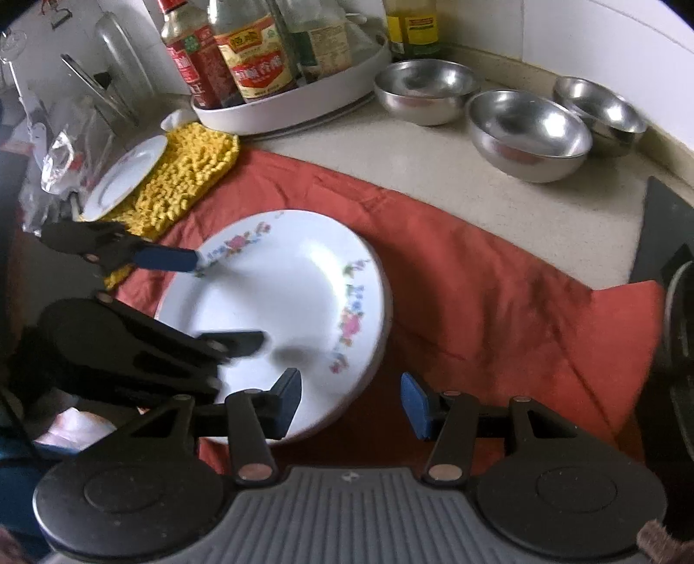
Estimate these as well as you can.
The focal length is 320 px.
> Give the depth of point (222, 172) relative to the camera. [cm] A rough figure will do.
33cm
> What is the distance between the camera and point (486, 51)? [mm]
321mm
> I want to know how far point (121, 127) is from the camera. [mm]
454mm
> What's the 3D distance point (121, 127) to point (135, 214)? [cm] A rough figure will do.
33cm
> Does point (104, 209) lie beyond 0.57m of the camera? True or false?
false
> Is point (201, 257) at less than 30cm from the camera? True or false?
true
